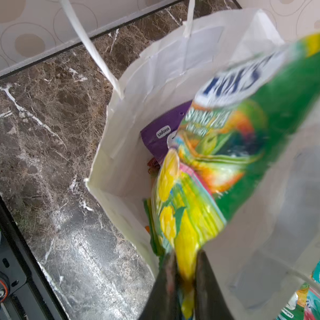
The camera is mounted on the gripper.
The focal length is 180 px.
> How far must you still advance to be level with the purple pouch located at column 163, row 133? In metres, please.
0.162m.
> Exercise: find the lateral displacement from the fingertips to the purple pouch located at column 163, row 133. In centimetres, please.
2.7cm left.
